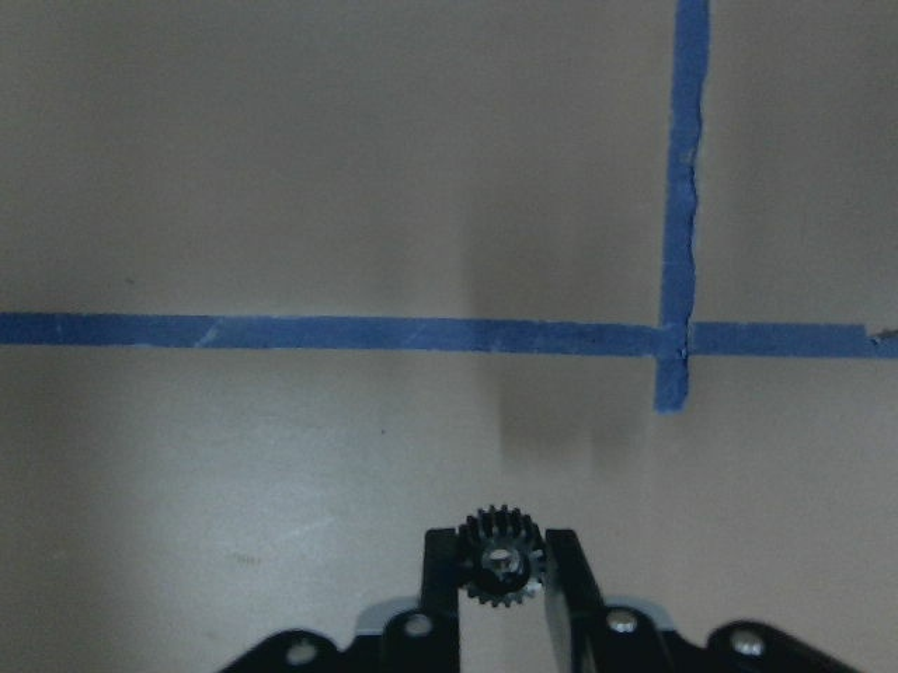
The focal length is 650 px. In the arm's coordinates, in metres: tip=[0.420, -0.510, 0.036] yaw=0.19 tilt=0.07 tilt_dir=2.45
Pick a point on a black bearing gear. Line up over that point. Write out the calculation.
Black bearing gear: pixel (497, 558)
Where the gripper would land: (499, 571)
Gap right in the image ≈ 0.000 m
Gap up in the image ≈ 0.004 m
Image right, in the arm's axes = (cos(yaw), sin(yaw)) = (cos(0.19), sin(0.19)) = (0.982, 0.189)
Image up, in the arm's axes = (-sin(yaw), cos(yaw)) = (-0.189, 0.982)
Move = gap right * image right + gap up * image up = 0.000 * (0.982, 0.189) + 0.004 * (-0.189, 0.982) = (-0.001, 0.004) m
New position = tip + move = (0.420, -0.510) + (-0.001, 0.004) = (0.419, -0.506) m
Distance to move = sqrt((-0.001)^2 + 0.004^2) = 0.004 m
Already lined up (within 0.02 m)? 0.004 < 0.02, so yes
